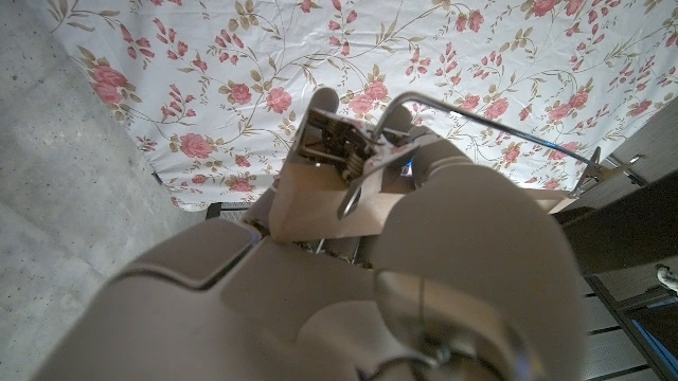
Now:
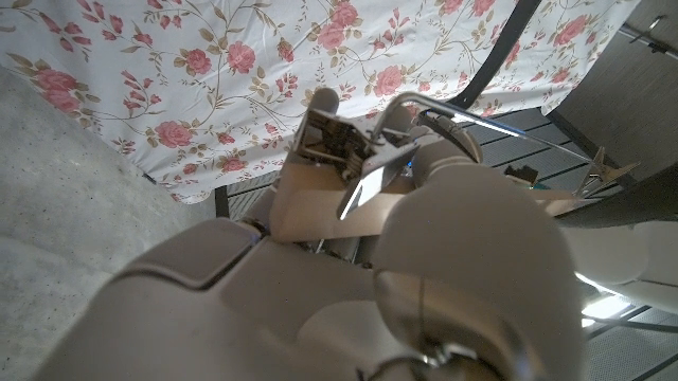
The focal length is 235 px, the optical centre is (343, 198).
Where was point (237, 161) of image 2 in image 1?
[246, 183]
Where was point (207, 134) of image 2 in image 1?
[226, 154]
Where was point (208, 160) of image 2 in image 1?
[219, 175]
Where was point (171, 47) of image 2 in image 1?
[221, 76]
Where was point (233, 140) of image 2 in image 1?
[249, 164]
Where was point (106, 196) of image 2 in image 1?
[109, 183]
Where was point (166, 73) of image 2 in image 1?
[209, 95]
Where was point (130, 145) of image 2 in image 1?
[152, 145]
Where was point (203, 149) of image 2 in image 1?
[218, 166]
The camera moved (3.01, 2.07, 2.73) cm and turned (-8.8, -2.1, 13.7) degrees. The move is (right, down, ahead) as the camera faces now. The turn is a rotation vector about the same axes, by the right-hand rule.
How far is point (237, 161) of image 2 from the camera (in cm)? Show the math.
Same point in image 1: (246, 183)
Lens distortion: small
Corrected for the turn = (246, 183) rotated by (8.8, 2.1, -13.7) degrees = (250, 170)
Shift in x = 250 - 237 = 13 px
Pixels from centre = 250 - 343 = -93 px
Depth = (focal length × move right - pixels from centre × move ahead) / shift = (235 × 3.01 - (-93) × 2.73) / 13 = (707.35 - (-253.89)) / 13 = 961.24 / 13 = 73.9 cm
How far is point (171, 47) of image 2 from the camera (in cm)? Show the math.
Same point in image 1: (221, 76)
Lens distortion: small, but non-square pixels can throw off triangulation
Estimated depth ≈ 47.6 cm
